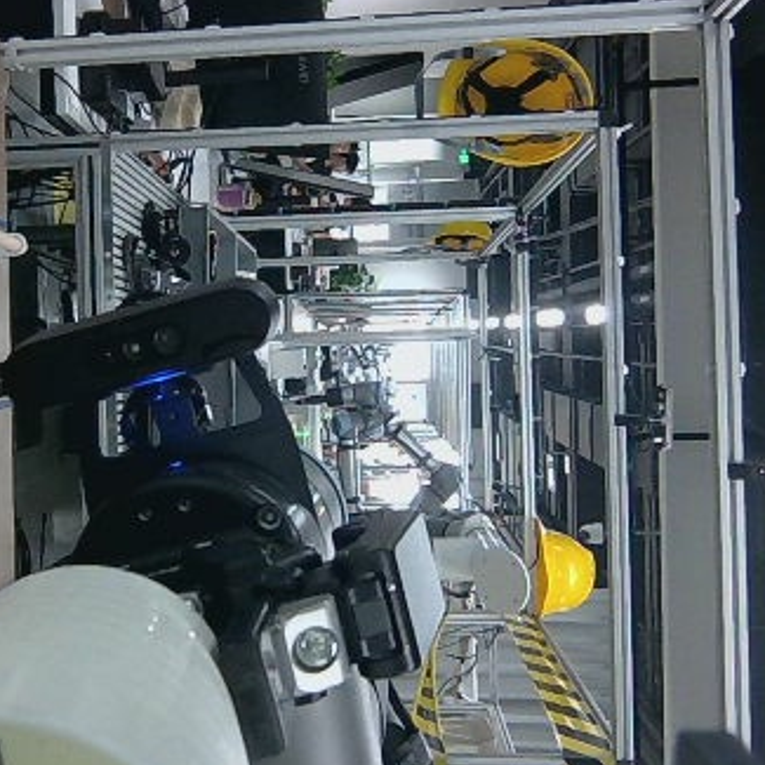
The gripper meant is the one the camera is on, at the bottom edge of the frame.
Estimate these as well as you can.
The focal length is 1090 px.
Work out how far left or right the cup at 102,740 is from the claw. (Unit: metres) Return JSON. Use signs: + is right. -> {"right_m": -0.031}
